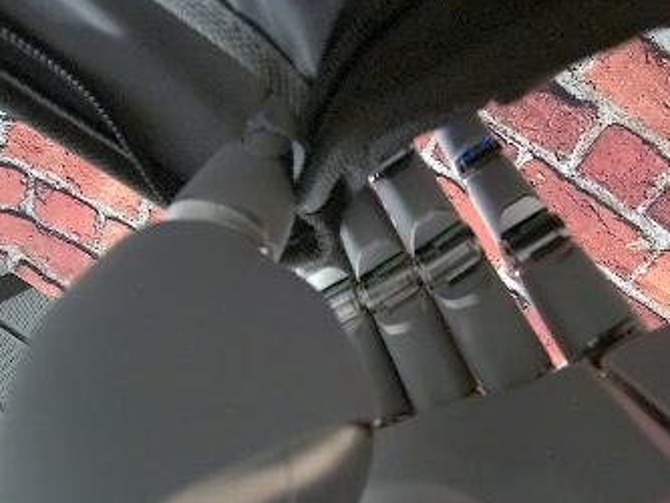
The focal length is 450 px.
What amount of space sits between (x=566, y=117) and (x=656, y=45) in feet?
0.318

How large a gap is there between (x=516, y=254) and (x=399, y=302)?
31 mm

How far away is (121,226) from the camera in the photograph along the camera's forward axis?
0.646 meters

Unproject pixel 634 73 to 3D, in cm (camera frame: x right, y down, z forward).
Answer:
(30.0, -16.3, 42.3)

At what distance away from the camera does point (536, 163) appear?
1.578ft

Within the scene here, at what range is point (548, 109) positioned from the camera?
0.460 meters

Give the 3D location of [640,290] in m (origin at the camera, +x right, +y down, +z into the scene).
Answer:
(0.367, 0.043, 0.491)

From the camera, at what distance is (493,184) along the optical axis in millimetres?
116

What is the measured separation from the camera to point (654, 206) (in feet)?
1.500

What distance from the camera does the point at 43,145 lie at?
0.623 metres

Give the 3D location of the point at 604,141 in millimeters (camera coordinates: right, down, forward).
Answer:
(288, -108, 452)

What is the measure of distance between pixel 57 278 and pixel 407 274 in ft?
2.373

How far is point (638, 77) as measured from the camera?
424 mm

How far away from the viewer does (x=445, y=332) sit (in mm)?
104

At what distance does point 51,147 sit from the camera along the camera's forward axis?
623 mm
